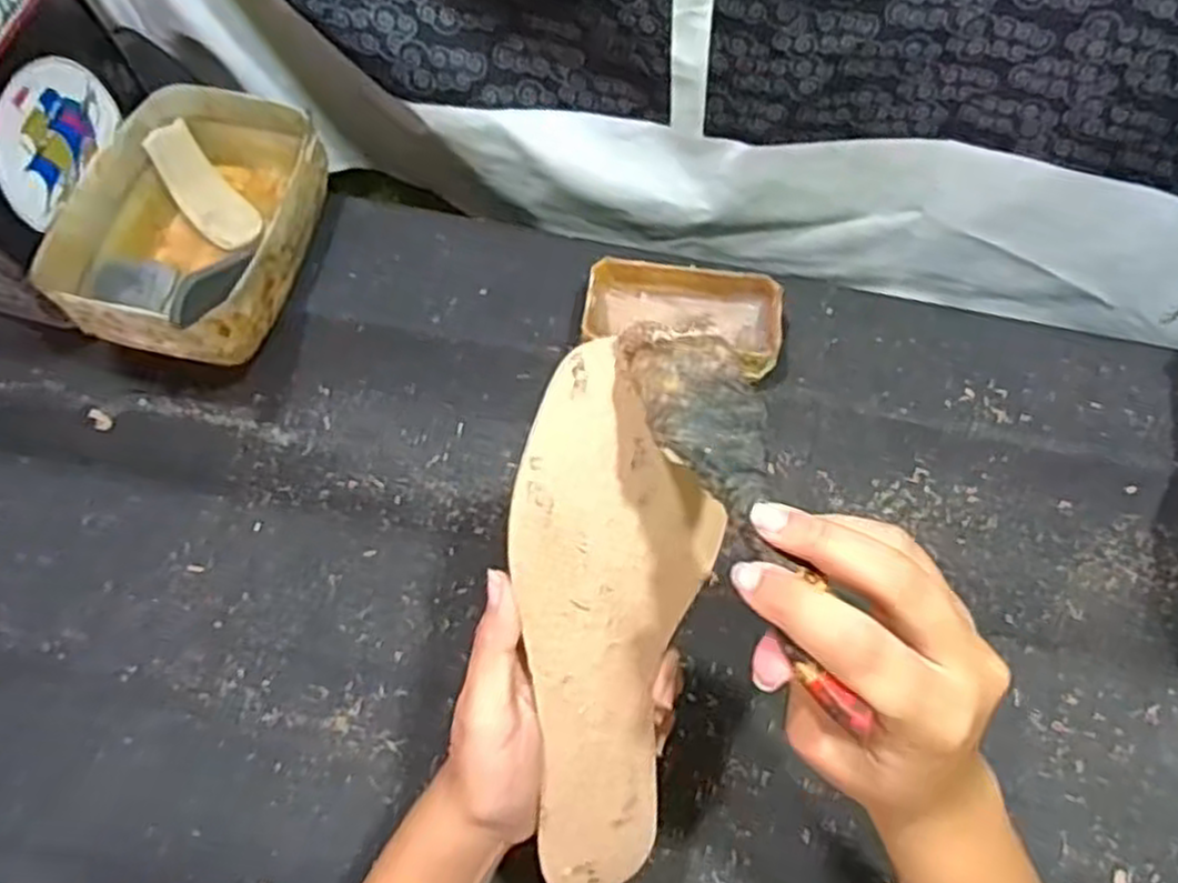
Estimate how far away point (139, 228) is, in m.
0.530
